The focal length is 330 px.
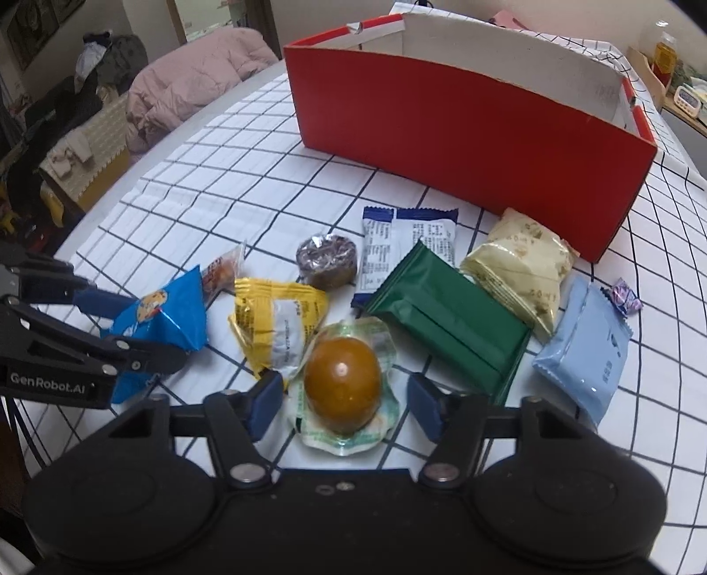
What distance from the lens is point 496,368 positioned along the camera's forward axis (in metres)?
0.155

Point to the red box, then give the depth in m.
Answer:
(465, 128), 0.183 m

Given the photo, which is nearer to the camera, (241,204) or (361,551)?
(361,551)

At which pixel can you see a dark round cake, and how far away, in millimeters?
(327, 262), 181 millimeters

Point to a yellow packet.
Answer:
(278, 322)

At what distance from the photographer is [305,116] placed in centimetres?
26.6

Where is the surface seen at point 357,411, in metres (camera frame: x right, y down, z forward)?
(0.006, 0.049, 0.142)

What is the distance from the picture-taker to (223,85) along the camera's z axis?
771 mm

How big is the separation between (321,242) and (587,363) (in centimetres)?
16.5

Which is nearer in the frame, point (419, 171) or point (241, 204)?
point (419, 171)

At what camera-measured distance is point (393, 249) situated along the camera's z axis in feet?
0.646

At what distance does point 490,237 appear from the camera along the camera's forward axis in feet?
0.656

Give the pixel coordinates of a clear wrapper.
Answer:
(343,385)

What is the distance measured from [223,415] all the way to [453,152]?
0.215 m

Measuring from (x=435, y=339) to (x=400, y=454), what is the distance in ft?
0.197

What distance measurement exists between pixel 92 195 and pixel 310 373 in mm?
1852

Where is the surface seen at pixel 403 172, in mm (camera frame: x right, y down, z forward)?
(48, -106, 254)

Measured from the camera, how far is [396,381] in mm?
170

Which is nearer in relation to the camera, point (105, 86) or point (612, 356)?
point (612, 356)

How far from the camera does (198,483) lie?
5.0cm

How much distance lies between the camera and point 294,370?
0.546ft
